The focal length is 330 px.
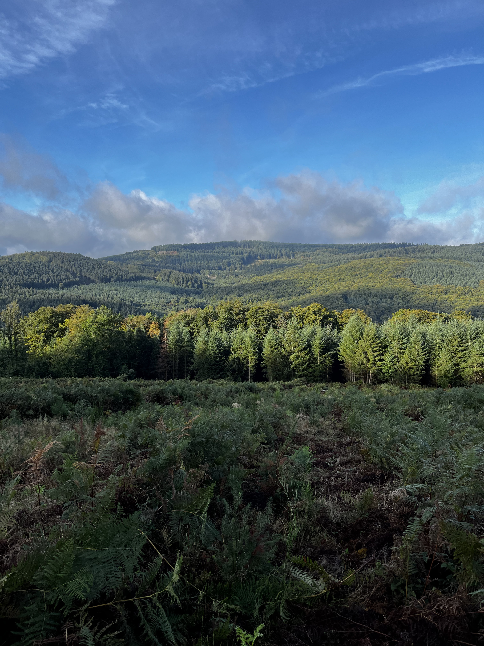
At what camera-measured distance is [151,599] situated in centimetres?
202

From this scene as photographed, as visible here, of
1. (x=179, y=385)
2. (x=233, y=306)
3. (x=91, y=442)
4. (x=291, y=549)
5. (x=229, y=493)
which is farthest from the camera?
(x=233, y=306)

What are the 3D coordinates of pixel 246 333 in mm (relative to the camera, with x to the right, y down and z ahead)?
(746, 1733, 51938)

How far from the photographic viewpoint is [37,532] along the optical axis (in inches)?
98.0

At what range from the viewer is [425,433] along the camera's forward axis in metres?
4.50

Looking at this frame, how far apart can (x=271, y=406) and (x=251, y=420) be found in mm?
2913

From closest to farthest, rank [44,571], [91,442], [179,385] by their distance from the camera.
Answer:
[44,571] → [91,442] → [179,385]

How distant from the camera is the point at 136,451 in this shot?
3785mm

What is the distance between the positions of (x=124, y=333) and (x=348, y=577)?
54.2 m

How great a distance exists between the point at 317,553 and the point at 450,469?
1667 millimetres

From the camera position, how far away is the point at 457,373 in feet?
148

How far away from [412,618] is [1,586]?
2337mm

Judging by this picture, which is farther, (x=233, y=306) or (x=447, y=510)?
(x=233, y=306)

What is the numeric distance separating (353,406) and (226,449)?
242 inches

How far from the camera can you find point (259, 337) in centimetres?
5831

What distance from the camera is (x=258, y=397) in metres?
12.7

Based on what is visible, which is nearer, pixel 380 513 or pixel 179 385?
pixel 380 513

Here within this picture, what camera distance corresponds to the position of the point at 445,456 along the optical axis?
346 cm

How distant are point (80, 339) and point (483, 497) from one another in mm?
49187

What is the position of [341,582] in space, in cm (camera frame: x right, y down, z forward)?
(68, 178, 226)

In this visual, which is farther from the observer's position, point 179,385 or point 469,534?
point 179,385

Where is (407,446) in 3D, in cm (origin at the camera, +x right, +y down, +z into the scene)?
(228, 170, 455)

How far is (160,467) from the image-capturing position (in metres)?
3.32
